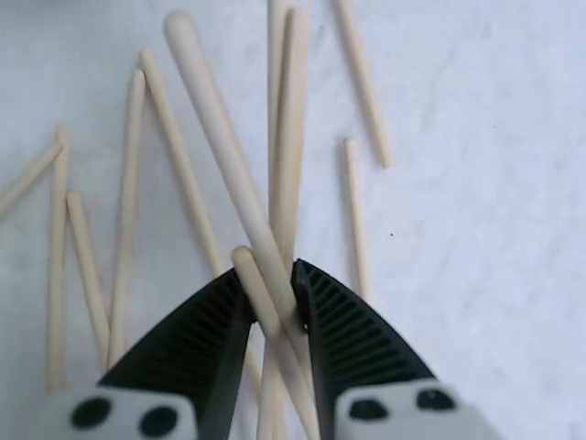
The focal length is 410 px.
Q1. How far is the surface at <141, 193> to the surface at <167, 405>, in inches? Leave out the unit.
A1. 4.4

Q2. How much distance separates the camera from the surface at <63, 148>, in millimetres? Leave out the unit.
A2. 167

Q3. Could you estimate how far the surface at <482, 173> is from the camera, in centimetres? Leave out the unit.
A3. 16.3

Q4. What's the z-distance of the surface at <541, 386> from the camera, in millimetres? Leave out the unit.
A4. 166

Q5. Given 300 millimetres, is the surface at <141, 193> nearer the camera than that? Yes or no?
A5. yes

